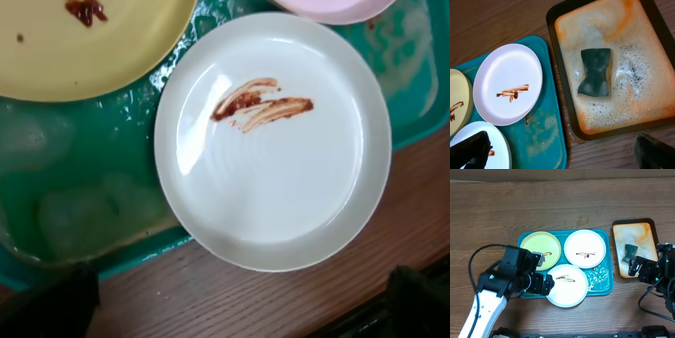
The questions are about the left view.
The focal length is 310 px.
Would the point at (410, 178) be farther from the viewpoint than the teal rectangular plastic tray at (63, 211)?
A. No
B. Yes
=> B
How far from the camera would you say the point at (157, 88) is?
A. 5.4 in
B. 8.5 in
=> B
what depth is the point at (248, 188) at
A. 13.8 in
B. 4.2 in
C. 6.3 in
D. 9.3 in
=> D
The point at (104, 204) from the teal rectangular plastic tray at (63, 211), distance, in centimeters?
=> 2.6 cm
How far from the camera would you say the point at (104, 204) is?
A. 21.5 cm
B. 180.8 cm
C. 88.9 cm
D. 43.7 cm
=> A
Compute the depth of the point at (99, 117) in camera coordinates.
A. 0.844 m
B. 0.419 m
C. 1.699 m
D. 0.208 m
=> D
